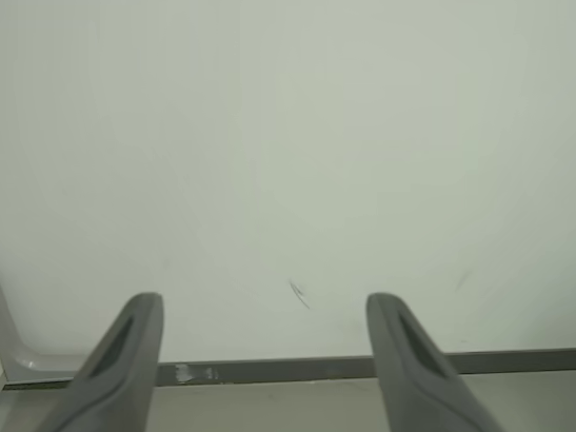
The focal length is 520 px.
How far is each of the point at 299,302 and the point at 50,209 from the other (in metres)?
0.417

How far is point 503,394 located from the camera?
854 millimetres

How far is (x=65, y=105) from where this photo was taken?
0.713 meters

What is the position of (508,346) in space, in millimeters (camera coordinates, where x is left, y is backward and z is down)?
(-388, -900, 230)

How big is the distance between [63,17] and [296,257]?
47.1 cm

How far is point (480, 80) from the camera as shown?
2.357 feet

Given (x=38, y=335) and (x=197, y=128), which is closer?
(x=197, y=128)

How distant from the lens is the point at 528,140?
755 mm

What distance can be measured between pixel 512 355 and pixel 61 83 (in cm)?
85.0

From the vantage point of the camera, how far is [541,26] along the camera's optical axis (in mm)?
693

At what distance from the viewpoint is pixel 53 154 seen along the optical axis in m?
0.738

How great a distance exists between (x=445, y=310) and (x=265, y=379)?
332 mm

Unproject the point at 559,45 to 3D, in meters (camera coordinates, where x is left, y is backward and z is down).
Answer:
(-0.366, -0.702, -0.228)

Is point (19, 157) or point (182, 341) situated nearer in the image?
point (19, 157)

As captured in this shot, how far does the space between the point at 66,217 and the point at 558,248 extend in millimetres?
772

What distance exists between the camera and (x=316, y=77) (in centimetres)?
71.0

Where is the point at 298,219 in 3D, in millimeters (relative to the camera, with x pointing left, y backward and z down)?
(-18, -791, 8)

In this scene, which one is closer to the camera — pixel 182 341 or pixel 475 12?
pixel 475 12

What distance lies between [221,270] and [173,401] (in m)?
0.245

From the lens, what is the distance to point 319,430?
31.15 inches

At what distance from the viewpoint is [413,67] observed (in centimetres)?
71.0
